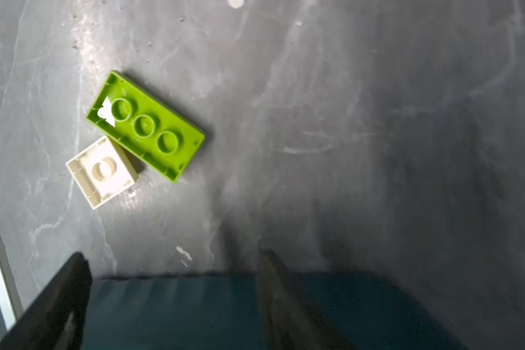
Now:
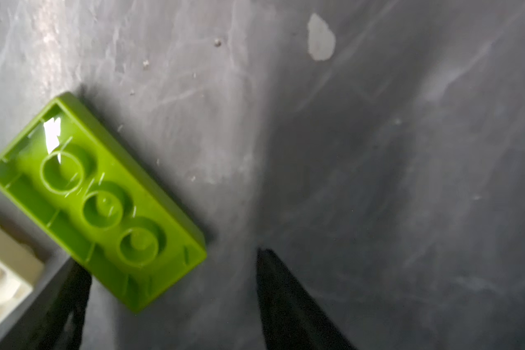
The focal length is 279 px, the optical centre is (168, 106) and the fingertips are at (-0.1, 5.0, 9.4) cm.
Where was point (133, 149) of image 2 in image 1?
[155, 91]
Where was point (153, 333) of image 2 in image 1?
[201, 208]
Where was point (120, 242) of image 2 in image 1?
[157, 142]
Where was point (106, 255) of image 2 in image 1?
[152, 155]
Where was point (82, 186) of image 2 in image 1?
[132, 115]
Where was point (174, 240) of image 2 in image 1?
[187, 135]
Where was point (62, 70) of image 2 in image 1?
[110, 62]
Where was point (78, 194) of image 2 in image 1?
[131, 120]
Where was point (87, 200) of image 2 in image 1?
[136, 121]
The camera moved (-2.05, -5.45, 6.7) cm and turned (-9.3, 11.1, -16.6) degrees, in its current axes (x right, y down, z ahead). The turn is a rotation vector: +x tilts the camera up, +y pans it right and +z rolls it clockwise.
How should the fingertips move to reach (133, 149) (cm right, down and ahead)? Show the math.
Same point in image 1: (155, 91)
Lens distortion: small
With the camera's turn undone = (155, 91) rotated by (9.3, -11.1, 16.6) degrees = (111, 33)
Parallax in y = 33 - 149 = -116 px
Pixels from centre = 33 - 106 = -73 px
Depth = (focal length · move down - pixels from centre · move ahead) / parallax = (279 · (-5.45) - (-73) · 6.7) / (-116) = (-1520.55 - (-489.1)) / (-116) = -1031.45 / (-116) = 8.9 cm
Right of the camera = (x - centre x) · depth / focal length = (133 - 168) · 8.9 / 279 = -1.1 cm
Down from the camera = (y - centre y) · depth / focal length = (149 - 106) · 8.9 / 279 = 1.4 cm
Offset = (right, down, depth) - fingertips = (-1.1, 1.4, 8.9) - (-0.1, 5.0, 9.4) = (-1.0, -3.6, -0.5) cm
Between the fingers? no
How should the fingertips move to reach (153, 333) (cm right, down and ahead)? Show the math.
Same point in image 1: (201, 208)
Lens distortion: small
With the camera's turn undone = (201, 208) rotated by (9.3, -11.1, 16.6) degrees = (124, 157)
Parallax in y = 157 - 333 = -176 px
Pixels from centre = 157 - 106 = 51 px
Depth = (focal length · move down - pixels from centre · move ahead) / parallax = (279 · (-5.45) - 51 · 6.7) / (-176) = (-1520.55 - 341.7) / (-176) = -1862.25 / (-176) = 10.6 cm
Right of the camera ≈ -0.6 cm
Down from the camera ≈ 8.1 cm
Offset = (right, down, depth) - fingertips = (-0.6, 8.1, 10.6) - (-0.1, 5.0, 9.4) = (-0.5, 3.1, 1.2) cm
Between the fingers? no
